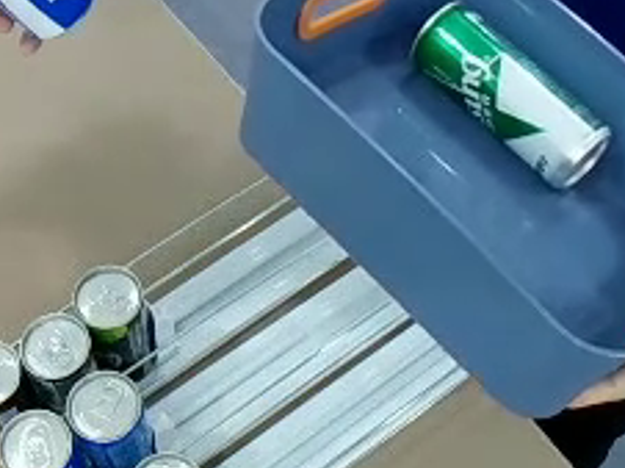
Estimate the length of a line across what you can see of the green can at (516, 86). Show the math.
Actual size ≈ 5.0 cm
Edges: (484, 123), (535, 65)
Size in the image = √((535 − 484)² + (123 − 65)²) = 77 px
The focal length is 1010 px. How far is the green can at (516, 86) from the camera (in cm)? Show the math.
Distance = focal length × actual size ÷ size in the image = 1010 × 5.0 ÷ 77 = 65.6 cm
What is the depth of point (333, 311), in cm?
86.3
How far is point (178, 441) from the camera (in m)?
0.815
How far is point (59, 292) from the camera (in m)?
0.890
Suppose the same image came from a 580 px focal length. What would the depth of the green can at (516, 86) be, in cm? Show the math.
Distance = focal length × actual size ÷ size in the image = 580 × 5.0 ÷ 77 = 37.7 cm
